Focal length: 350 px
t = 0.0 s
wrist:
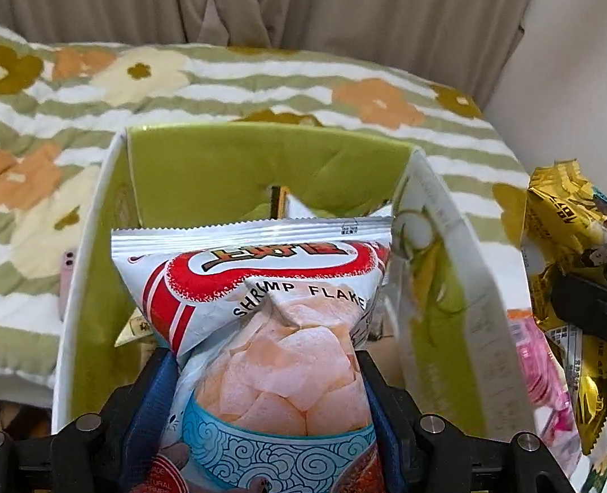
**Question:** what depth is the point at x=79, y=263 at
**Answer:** 15.0 centimetres.

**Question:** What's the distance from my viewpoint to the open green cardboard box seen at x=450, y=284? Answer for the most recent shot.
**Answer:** 25.6 centimetres.

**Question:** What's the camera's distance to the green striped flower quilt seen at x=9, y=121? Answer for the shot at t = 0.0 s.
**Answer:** 56.4 centimetres.

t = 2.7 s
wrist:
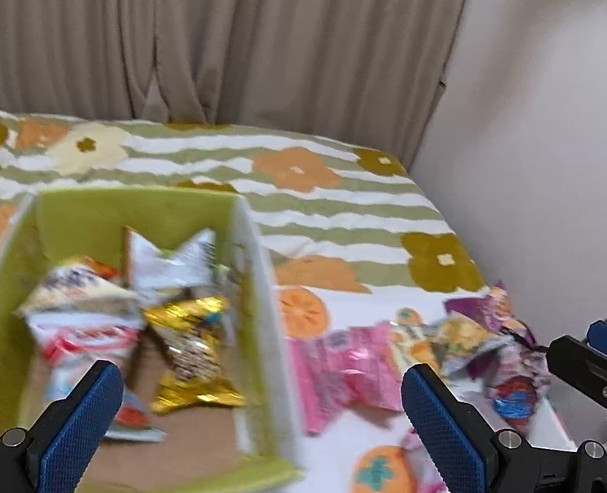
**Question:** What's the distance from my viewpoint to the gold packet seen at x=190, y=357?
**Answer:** 29.3 centimetres.

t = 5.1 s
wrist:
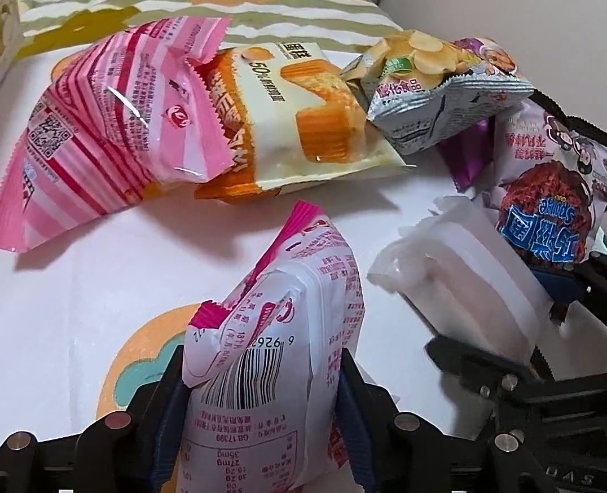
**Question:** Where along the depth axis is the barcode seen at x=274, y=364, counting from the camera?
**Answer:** 8.0 centimetres.

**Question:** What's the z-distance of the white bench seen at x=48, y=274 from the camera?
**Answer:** 12.1 centimetres.

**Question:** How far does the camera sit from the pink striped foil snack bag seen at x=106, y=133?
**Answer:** 10.8 centimetres.

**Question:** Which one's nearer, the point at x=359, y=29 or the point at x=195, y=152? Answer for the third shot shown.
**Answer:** The point at x=195, y=152.

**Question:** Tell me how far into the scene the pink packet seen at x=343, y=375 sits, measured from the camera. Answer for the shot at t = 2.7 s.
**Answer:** 32.2 centimetres.

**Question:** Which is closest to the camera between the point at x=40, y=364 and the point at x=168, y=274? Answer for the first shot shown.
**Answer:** The point at x=168, y=274.

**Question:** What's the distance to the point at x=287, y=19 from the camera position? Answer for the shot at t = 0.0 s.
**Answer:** 105.9 centimetres.

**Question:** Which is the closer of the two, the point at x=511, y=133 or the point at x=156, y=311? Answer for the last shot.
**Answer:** The point at x=156, y=311.

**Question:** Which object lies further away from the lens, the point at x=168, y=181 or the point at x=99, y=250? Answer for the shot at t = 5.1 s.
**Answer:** The point at x=99, y=250.

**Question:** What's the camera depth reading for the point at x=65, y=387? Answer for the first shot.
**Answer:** 11.5 centimetres.

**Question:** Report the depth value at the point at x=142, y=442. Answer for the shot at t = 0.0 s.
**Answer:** 6.7 centimetres.

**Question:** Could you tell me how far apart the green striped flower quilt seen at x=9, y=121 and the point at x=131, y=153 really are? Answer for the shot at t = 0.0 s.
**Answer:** 69.1 centimetres.

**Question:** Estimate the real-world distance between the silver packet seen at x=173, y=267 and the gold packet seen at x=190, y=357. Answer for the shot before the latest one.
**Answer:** 9.4 centimetres.

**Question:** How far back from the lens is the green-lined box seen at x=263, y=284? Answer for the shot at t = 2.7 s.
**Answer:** 30.7 centimetres.

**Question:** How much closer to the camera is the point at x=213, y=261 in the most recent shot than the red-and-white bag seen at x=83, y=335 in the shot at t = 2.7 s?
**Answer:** 10.2 centimetres.

